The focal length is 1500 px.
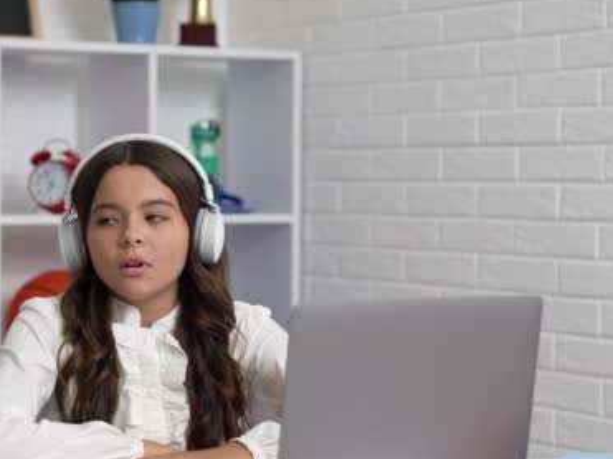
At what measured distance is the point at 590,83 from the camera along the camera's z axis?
3.36 metres

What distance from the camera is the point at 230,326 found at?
2.38 metres

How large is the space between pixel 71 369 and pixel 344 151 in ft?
6.48

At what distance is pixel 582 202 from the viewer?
338 centimetres

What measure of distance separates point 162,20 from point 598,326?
174 cm

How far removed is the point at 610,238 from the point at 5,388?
5.30 ft

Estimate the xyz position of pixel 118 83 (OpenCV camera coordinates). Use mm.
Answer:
(-521, -405, 4125)

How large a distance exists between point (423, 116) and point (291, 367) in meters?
2.32

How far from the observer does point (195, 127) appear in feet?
13.8

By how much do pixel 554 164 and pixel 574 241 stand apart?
187 millimetres

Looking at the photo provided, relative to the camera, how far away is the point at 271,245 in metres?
4.28

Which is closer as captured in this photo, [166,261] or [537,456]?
[166,261]

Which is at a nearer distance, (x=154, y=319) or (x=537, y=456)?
(x=154, y=319)

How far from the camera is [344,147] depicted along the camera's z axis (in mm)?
4121

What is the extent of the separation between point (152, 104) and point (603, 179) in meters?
1.26

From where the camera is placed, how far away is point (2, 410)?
210 cm

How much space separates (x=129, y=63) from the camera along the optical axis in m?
4.07

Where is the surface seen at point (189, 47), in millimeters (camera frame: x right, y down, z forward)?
(-321, -499, 4088)

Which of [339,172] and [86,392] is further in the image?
[339,172]

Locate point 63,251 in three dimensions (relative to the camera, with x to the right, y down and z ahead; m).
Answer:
(-0.38, 0.04, 2.35)

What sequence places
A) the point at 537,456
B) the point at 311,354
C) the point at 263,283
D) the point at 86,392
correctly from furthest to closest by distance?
the point at 263,283 → the point at 537,456 → the point at 86,392 → the point at 311,354

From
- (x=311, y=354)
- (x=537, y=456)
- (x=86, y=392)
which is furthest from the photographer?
(x=537, y=456)

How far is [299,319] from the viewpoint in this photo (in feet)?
5.13
